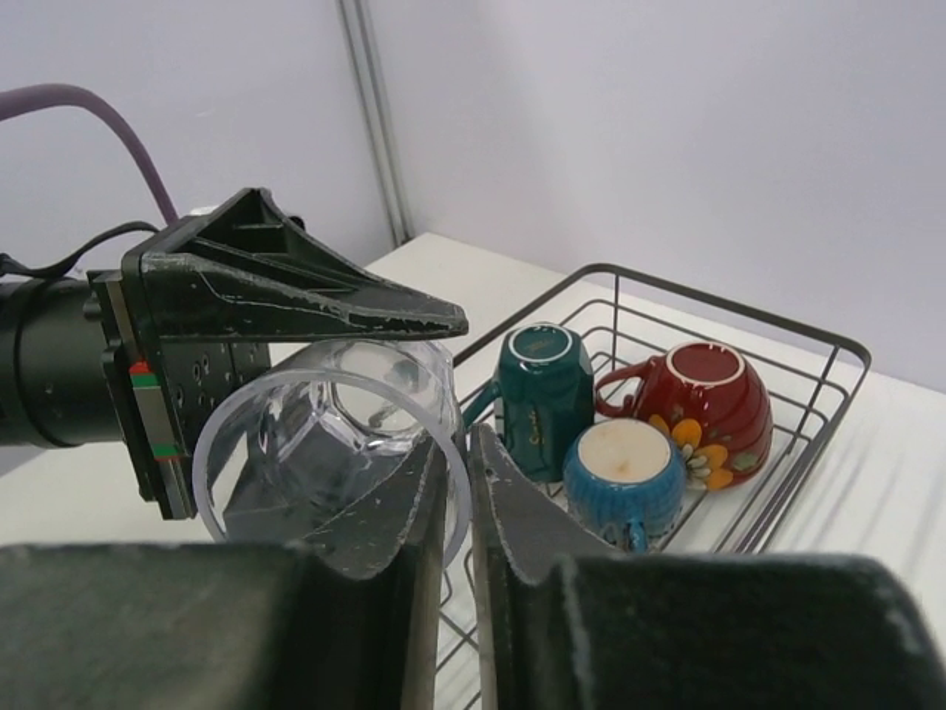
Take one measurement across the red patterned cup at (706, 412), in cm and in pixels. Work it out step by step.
Physical size ≈ 11.6 cm
Edge pixels: (644, 362), (765, 460)
Size in the image = √((765 - 644)² + (460 - 362)²) = 156 px
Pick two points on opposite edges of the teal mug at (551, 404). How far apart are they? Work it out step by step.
Physical size ≈ 8.1 cm
Edge pixels: (495, 374), (588, 425)
Size in the image = √((588 - 495)² + (425 - 374)²) = 106 px
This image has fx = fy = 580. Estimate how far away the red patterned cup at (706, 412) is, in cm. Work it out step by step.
Depth = focal length × physical size / size in the image = 580 × 11.6 / 156 = 43.1 cm
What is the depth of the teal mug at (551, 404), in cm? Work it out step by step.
Depth = focal length × physical size / size in the image = 580 × 8.1 / 106 = 44.3 cm
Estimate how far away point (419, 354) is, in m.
0.166
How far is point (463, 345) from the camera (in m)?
0.663
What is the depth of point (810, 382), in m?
0.548
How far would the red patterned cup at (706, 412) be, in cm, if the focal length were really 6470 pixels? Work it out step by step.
Depth = focal length × physical size / size in the image = 6470 × 11.6 / 156 = 481.1 cm
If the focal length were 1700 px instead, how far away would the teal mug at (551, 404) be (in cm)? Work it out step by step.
Depth = focal length × physical size / size in the image = 1700 × 8.1 / 106 = 129.9 cm
